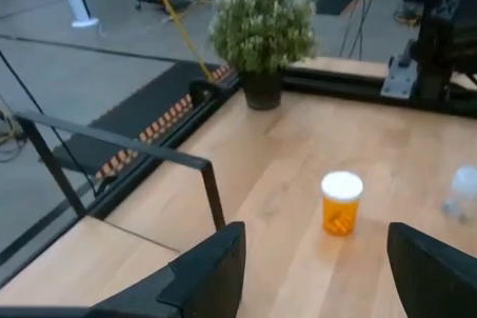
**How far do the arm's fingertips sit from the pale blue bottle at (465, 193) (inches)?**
13.5 in away.

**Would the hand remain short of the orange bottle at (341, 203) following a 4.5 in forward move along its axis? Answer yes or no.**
Yes

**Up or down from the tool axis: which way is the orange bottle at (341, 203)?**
You'd move down.

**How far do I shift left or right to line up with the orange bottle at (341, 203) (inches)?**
Approximately 2.0 in right.

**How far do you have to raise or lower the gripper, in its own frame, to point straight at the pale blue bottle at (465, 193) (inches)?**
The gripper should go 3.5 in down.

